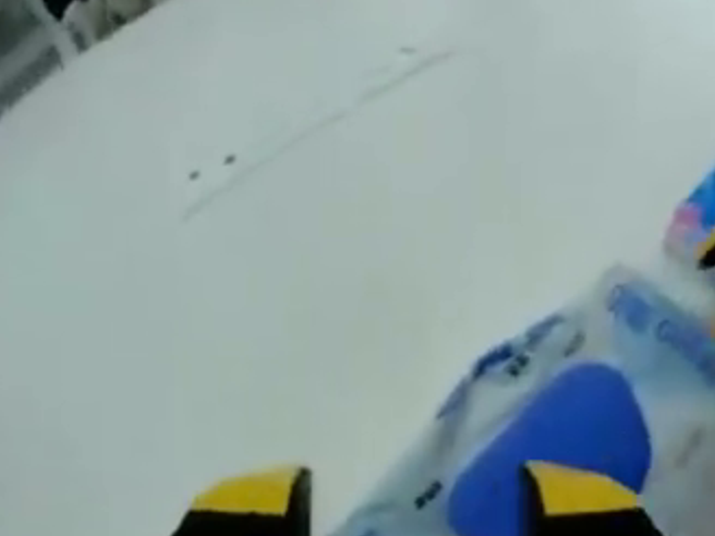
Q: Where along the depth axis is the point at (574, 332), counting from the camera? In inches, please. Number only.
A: 8.7
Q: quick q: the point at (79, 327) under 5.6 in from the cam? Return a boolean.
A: False
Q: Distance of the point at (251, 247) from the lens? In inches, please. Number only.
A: 12.5
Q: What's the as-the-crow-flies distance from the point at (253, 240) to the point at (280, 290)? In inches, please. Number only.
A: 2.0
